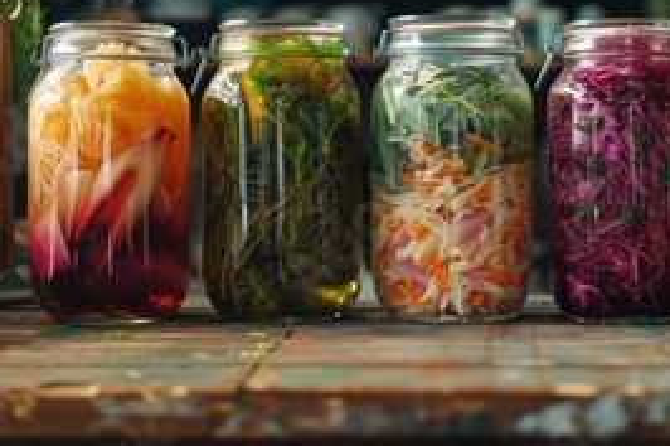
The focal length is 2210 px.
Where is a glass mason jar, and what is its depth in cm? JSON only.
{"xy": [452, 170], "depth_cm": 128.0}
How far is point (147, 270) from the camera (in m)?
1.31
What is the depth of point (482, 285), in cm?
128.9
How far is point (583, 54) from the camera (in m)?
1.31
